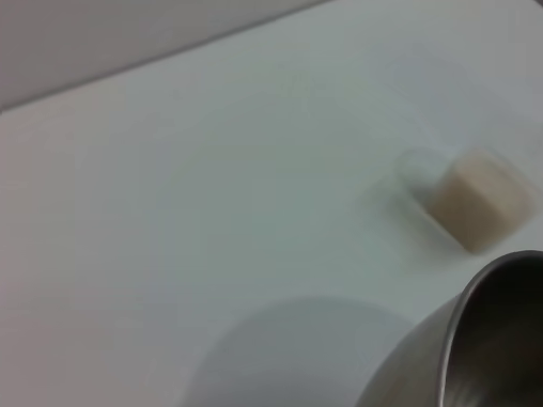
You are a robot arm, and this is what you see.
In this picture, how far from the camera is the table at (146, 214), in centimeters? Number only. 37.7
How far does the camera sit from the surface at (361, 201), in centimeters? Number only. 43.4
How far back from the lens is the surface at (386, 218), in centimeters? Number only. 43.2
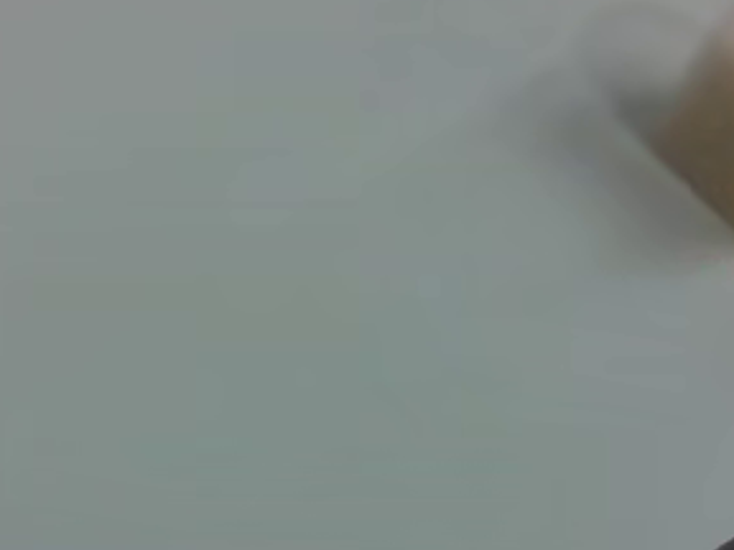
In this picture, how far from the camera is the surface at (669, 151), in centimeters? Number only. 46.8
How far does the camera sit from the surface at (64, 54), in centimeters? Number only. 42.3
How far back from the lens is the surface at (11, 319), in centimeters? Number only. 36.6
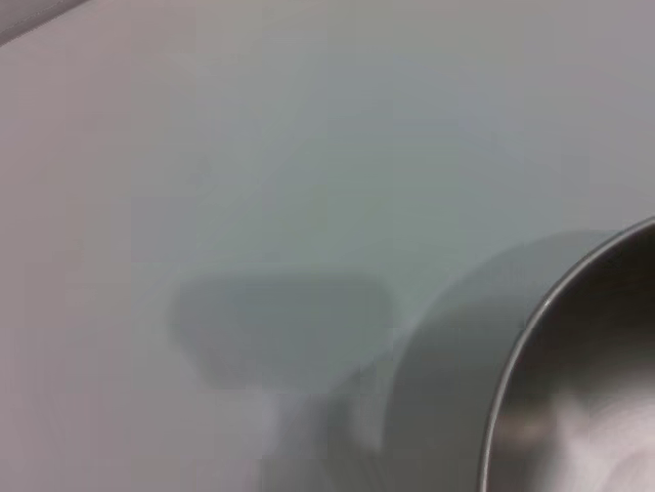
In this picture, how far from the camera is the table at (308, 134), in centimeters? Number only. 35.0
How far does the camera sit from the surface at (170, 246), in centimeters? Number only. 33.3
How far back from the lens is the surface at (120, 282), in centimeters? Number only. 32.8
